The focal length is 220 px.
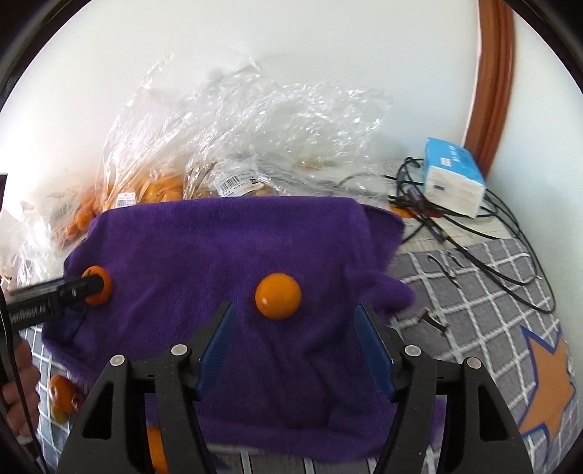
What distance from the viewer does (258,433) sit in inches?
3.57

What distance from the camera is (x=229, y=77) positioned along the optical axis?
0.233 m

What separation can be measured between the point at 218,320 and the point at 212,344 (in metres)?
0.016

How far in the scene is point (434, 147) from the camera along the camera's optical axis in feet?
0.908

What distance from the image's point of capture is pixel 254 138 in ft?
0.841

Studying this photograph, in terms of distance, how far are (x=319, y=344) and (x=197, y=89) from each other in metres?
0.336

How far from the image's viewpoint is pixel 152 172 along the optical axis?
263 millimetres

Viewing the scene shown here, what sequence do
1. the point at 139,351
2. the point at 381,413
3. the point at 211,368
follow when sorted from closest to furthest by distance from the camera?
the point at 211,368 → the point at 381,413 → the point at 139,351

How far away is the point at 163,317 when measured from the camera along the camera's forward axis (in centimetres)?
16.5

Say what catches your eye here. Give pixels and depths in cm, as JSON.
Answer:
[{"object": "smaller smooth orange fruit", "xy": [278, 296], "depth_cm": 15.4}, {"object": "grey checked cloth", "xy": [482, 279], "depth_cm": 18.2}]

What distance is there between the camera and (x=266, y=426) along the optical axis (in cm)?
11.1

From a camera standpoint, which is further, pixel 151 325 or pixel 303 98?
pixel 303 98

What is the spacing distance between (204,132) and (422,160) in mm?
380

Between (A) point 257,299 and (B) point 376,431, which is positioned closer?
(B) point 376,431

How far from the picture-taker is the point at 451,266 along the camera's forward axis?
0.194 metres

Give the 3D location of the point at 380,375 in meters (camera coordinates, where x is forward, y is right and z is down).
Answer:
(0.065, 0.029, 0.043)

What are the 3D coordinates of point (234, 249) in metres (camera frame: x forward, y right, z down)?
(0.213, -0.060, 0.001)

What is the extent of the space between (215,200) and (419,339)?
9.00 inches
